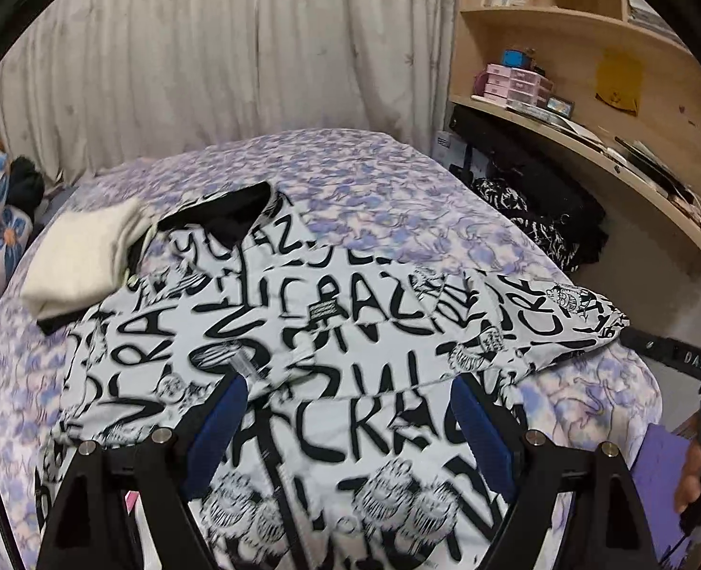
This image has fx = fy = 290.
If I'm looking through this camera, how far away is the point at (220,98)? Its depth is about 102.5 centimeters.
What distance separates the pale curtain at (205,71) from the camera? Roughly 90.8 centimeters from the viewpoint.
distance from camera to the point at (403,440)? Roughly 26.4 centimeters.
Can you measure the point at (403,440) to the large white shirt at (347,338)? About 15.8 centimeters.
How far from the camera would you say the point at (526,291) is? That's 47.1 centimeters.
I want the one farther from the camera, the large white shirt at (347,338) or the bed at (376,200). The farther one is the bed.
